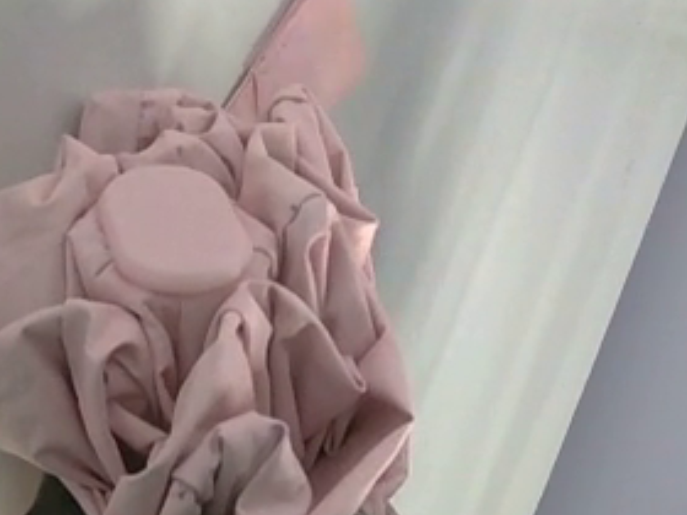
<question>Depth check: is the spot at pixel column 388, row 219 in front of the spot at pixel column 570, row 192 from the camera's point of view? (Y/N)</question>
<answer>Y</answer>
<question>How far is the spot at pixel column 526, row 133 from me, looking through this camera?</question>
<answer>approximately 36.0cm</answer>
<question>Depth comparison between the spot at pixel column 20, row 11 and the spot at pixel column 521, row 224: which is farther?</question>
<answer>the spot at pixel column 521, row 224</answer>
